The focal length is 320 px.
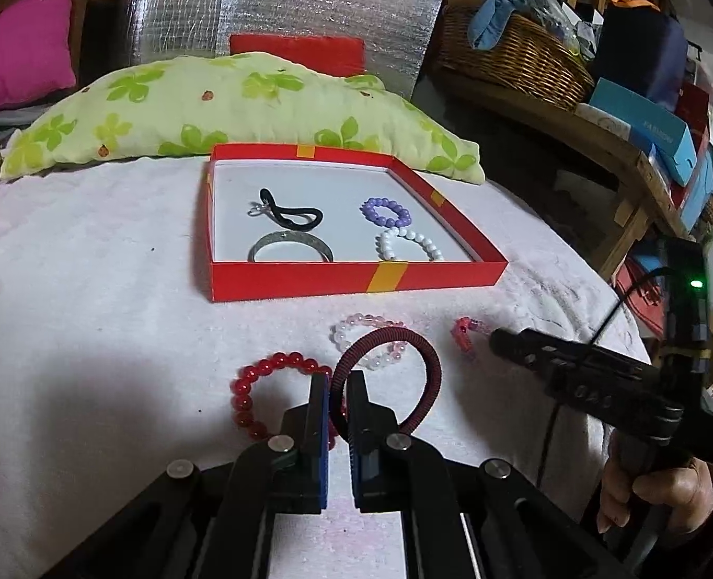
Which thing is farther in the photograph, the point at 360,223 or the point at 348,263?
the point at 360,223

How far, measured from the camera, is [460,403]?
0.621 feet

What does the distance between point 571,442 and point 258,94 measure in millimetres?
555

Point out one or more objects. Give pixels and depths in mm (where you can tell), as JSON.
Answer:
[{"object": "red tray", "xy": [280, 277], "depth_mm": 204}, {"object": "dark red hair tie", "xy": [429, 358]}, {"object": "purple bracelet", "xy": [385, 211]}, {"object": "green flowered pillow", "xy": [228, 107], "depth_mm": 382}, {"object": "black hair tie", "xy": [291, 211]}, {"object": "red bead bracelet", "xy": [257, 373]}]

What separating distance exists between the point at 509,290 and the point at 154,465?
33.2 cm

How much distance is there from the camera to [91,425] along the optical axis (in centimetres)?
11.2

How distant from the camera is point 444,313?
251mm

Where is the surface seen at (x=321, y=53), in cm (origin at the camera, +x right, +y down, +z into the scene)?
(-9.1, -71.4, 77.3)

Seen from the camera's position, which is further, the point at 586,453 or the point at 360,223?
the point at 360,223

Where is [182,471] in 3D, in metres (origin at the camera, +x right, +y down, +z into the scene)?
(-0.039, 0.041, 0.056)

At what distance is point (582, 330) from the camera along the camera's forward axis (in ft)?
0.926

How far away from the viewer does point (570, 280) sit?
0.397 meters

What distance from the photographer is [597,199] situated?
2.247ft

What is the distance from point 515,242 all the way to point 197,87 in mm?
529

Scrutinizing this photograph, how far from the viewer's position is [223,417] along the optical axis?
0.145m

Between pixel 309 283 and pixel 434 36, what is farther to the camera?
pixel 434 36

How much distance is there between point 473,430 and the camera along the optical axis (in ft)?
0.580

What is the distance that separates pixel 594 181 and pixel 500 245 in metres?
0.617
